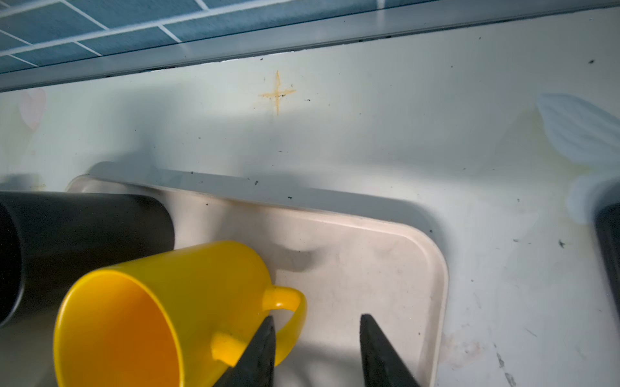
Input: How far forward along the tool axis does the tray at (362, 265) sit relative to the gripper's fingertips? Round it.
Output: 3 in
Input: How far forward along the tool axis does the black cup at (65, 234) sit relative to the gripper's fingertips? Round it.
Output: 2 in
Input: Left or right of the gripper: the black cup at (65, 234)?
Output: left
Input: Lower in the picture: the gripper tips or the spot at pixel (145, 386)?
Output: the spot at pixel (145, 386)
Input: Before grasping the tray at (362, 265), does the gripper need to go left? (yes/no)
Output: no
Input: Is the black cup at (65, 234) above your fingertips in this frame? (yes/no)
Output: yes
